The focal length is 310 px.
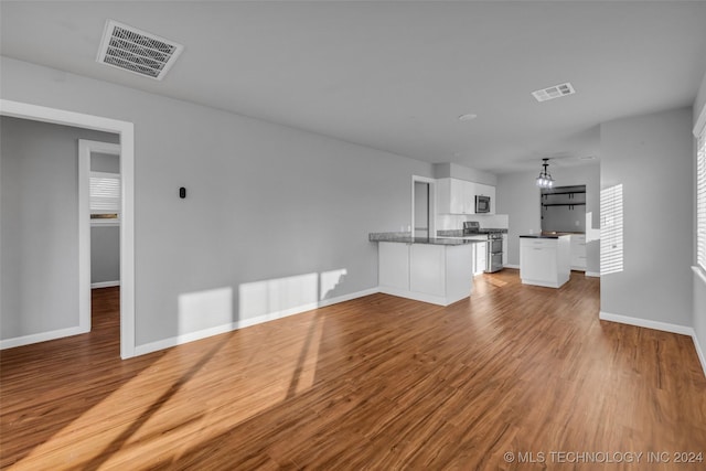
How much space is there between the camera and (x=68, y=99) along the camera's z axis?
2.77 m

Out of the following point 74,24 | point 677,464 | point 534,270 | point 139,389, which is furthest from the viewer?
point 534,270

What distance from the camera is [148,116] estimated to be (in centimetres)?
318

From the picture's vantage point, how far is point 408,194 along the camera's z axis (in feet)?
21.1

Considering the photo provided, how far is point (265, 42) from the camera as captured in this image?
7.54 ft

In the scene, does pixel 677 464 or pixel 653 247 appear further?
pixel 653 247

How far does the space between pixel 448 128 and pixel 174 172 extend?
3.54 m

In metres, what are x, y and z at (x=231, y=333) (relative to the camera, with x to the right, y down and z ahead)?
(-1.44, 1.16, 3.71)

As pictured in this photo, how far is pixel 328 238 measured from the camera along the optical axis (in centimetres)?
488

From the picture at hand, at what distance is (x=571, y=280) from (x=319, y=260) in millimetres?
5780

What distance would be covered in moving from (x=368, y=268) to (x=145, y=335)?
345 cm

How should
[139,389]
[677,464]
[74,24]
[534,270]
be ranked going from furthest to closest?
[534,270]
[139,389]
[74,24]
[677,464]

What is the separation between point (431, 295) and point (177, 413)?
3.77 metres

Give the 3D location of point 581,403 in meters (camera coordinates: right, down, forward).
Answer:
(1.65, 1.21, 2.26)

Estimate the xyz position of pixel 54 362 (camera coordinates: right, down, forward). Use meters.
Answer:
(-2.84, 1.21, 2.98)

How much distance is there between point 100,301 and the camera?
5.21m

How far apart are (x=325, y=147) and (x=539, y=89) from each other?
2.86 m

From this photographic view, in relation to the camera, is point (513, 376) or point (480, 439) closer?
point (480, 439)

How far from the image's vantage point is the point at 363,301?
5152 millimetres

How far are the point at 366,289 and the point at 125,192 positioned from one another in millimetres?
3792

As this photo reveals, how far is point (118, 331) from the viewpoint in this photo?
12.6 ft

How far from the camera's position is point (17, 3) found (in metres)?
1.88
